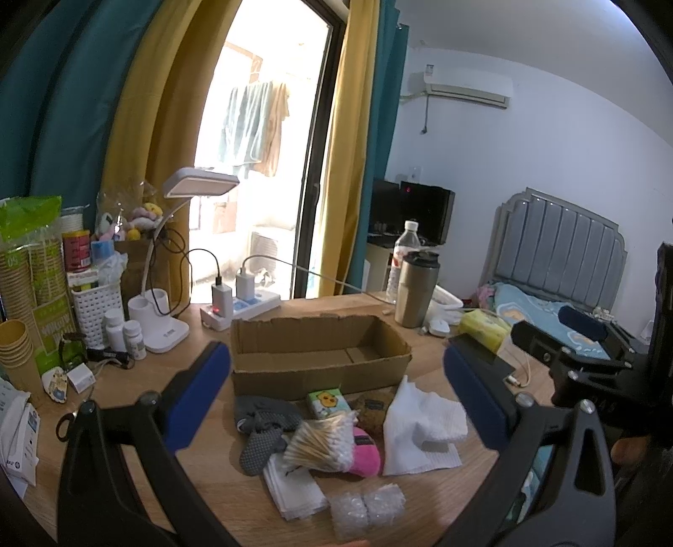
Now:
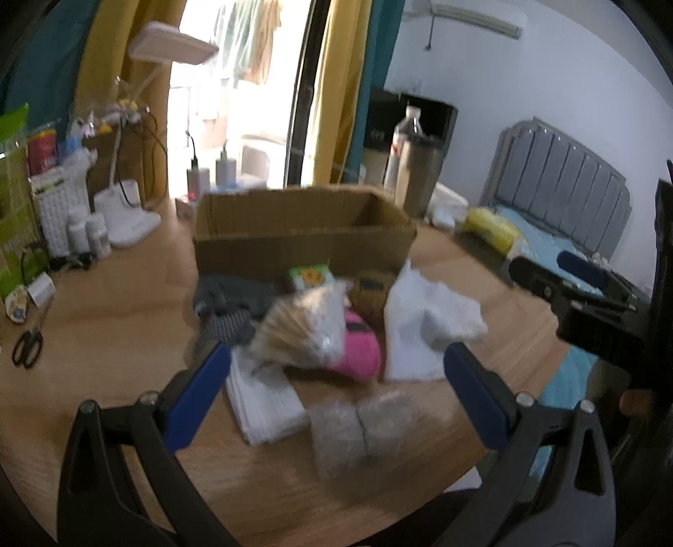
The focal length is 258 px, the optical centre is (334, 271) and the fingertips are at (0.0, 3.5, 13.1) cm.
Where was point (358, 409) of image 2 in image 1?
[363, 496]
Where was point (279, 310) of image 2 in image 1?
[306, 431]
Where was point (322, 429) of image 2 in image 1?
[338, 509]
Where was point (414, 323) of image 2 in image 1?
[407, 431]
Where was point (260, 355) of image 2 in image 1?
[292, 462]
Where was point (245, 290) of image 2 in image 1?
[276, 410]
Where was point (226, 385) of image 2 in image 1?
[266, 478]
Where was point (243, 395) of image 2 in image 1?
[280, 488]
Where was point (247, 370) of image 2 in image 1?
[282, 471]
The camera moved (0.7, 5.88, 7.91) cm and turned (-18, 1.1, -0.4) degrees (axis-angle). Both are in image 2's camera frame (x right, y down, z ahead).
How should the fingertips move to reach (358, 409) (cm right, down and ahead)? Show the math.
Same point in image 1: (363, 496)
Lens distortion: too large to triangulate
Depth by eye ≈ 17.0 cm
Right of the camera ≈ 1.8 cm
Down from the camera ≈ 10.1 cm
From the fingertips = (right, down, depth) − fingertips = (1.8, 10.1, 17.0) − (0.0, 3.5, 13.1) = (1.8, 6.6, 3.9) cm
Between the fingers? no
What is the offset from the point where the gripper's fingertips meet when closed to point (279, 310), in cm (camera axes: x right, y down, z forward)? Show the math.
Same point in image 1: (306, 431)
Lens distortion: too large to triangulate
Depth by eye ≈ 19.9 cm
Right of the camera = (x − centre x) × depth ÷ focal length = (279 − 334) × 19.9 ÷ 258 = -4.2 cm
Down from the camera = (y − centre y) × depth ÷ focal length = (310 − 271) × 19.9 ÷ 258 = 3.0 cm
From the fingertips = (right, down, depth) − fingertips = (-4.2, 3.0, 19.9) − (0.0, 3.5, 13.1) = (-4.2, -0.5, 6.8) cm
Between the fingers? no
